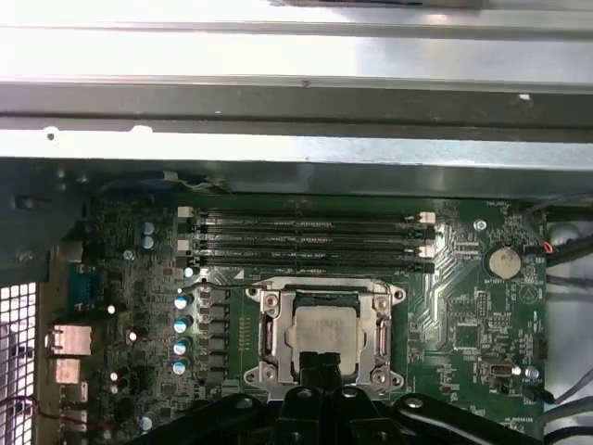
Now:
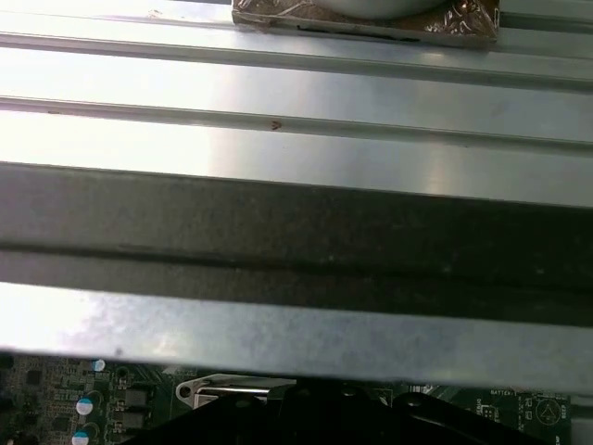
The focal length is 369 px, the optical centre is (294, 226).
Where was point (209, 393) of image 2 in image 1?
[272, 290]
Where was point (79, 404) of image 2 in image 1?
[176, 301]
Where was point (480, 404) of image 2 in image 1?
[476, 290]
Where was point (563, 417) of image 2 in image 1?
[540, 297]
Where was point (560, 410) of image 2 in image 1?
[537, 292]
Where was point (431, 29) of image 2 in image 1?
out of view
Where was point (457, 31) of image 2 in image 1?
out of view
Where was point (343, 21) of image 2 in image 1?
out of view
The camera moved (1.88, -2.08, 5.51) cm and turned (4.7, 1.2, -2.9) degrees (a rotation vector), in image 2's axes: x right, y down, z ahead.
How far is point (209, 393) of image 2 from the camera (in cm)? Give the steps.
Same point in image 1: (272, 290)
Lens distortion: small
Corrected for the turn = (272, 290) rotated by (-4.7, -1.2, 2.9) degrees = (260, 320)
Shift in y = 320 - 393 = -73 px
Pixels from centre = 320 - 226 = 94 px
Depth = (focal length * move down - pixels from centre * move ahead) / shift = (369 * (-2.08) - 94 * 5.51) / (-73) = (-767.52 - 517.94) / (-73) = -1285.46 / (-73) = 17.6 cm
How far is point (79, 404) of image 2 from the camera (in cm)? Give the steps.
Same point in image 1: (176, 301)
Lens distortion: small
Corrected for the turn = (176, 301) rotated by (-4.7, -1.2, 2.9) degrees = (160, 327)
Shift in x = 160 - 79 = 81 px
Pixels from centre = 160 - 294 = -134 px
Depth = (focal length * move right - pixels from centre * move ahead) / shift = (369 * 1.88 - (-134) * 5.51) / 81 = (693.72 - (-738.34)) / 81 = 1432.06 / 81 = 17.7 cm
